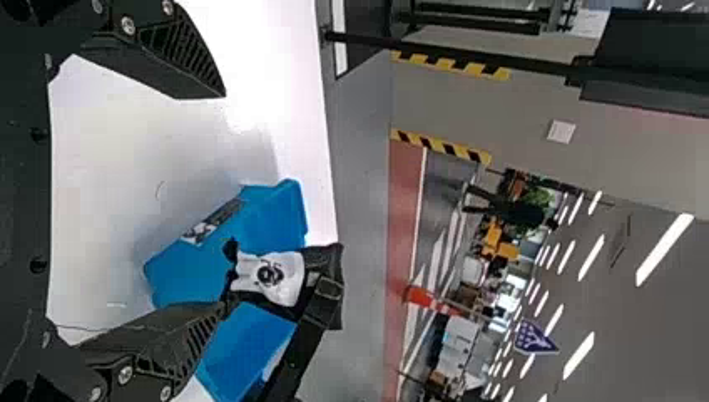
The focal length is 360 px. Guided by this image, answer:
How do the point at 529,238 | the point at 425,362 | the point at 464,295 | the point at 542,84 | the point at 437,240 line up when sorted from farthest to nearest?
the point at 529,238, the point at 464,295, the point at 425,362, the point at 437,240, the point at 542,84

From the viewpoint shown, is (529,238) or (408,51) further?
(529,238)

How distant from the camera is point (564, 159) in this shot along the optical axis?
2.27 meters

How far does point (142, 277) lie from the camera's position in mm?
425

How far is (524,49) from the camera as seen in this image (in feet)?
7.54

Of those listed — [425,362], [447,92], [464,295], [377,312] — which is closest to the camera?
[447,92]

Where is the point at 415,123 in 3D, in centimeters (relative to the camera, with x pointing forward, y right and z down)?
(267.7, 44.8, -56.6)

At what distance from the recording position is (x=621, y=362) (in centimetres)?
412.3

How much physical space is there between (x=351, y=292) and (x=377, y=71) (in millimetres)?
1923

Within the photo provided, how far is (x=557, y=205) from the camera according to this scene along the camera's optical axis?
991.0 centimetres

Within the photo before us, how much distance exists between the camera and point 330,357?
334.9cm

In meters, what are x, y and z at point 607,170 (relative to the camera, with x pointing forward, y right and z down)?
(2.166, 1.527, -0.179)

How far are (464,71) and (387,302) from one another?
3041 mm

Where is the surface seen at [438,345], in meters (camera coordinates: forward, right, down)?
(8.303, 1.934, 3.367)

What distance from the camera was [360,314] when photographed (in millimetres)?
3720

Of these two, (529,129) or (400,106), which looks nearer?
(529,129)

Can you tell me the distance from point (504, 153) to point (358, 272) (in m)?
1.60

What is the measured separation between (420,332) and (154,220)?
23.967ft

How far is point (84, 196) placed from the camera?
1.123 feet

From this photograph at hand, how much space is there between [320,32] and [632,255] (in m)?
5.28

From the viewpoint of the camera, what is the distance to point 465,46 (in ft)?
7.79

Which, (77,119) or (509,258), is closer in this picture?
(77,119)

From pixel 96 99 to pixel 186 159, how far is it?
0.12 meters
